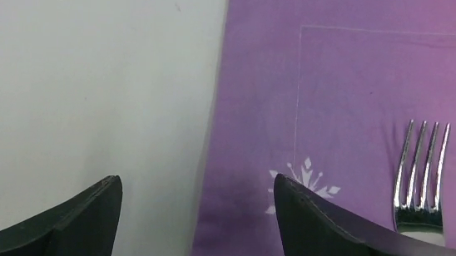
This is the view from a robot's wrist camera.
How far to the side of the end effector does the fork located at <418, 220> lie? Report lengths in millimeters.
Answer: right: 111 millimeters
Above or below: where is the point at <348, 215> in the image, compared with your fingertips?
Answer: below
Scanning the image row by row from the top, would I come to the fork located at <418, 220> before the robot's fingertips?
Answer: no
